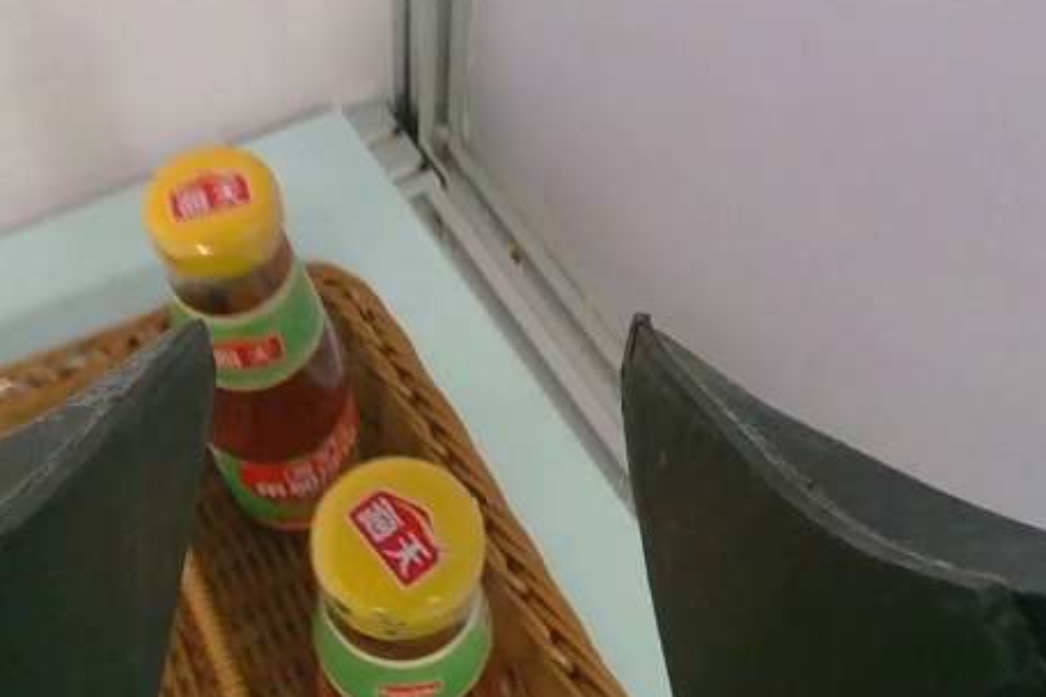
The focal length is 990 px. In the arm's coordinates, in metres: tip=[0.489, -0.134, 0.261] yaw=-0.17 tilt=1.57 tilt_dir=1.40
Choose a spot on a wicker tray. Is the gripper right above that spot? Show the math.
Wicker tray: pixel (17, 390)
Going straight down, the gripper lands at: (416, 504)
Gap right in the picture: about -0.147 m
Gap up in the picture: about 0.104 m
Picture right, in the arm's axes = (cos(yaw), sin(yaw)) = (cos(-0.17), sin(-0.17)) = (0.986, -0.169)
Picture up, in the arm's axes = (-sin(yaw), cos(yaw)) = (0.169, 0.986)
Move = gap right * picture right + gap up * picture up = -0.147 * (0.986, -0.169) + 0.104 * (0.169, 0.986) = (-0.127, 0.127) m
New position = tip + move = (0.489, -0.134) + (-0.127, 0.127) = (0.362, -0.007) m
Distance to move = sqrt((-0.127)^2 + 0.127^2) = 0.180 m
Lined up (within 0.02 m)? 0.180 >= 0.02, so no
